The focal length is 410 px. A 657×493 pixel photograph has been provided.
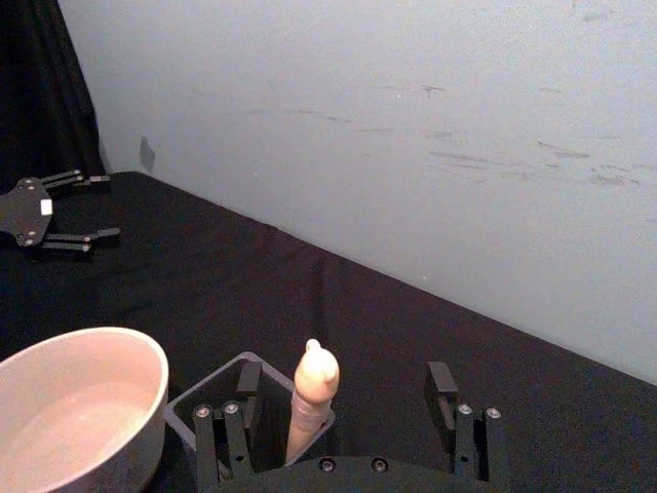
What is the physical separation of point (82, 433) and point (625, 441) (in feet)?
1.321

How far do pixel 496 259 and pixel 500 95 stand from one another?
15.5 cm

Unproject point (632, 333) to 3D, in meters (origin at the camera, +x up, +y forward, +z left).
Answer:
(-0.074, 0.343, -0.262)

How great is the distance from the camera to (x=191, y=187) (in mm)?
739

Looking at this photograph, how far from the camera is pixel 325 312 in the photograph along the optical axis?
429 millimetres

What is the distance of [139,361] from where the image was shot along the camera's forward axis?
305 mm

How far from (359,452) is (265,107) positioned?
1.389 ft

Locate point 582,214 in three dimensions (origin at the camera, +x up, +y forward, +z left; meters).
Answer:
(0.027, 0.333, -0.213)

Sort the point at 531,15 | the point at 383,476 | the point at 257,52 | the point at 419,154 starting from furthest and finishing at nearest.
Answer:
1. the point at 257,52
2. the point at 419,154
3. the point at 531,15
4. the point at 383,476

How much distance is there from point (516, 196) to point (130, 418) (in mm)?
372

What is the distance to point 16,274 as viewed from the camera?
0.504 m

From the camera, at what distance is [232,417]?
0.434 feet

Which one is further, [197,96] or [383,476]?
[197,96]

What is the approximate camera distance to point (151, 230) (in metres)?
0.609

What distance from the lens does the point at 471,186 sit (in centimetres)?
38.8

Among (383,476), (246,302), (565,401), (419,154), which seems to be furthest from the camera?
(246,302)

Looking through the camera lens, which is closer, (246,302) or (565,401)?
(565,401)

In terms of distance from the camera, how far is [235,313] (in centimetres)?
43.0

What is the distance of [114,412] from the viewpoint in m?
0.312

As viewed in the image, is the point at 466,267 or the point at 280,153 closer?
the point at 466,267

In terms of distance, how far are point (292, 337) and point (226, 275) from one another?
0.141 m

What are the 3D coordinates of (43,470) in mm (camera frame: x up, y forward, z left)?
(-153, 274, 193)

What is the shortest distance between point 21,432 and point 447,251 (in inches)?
15.67
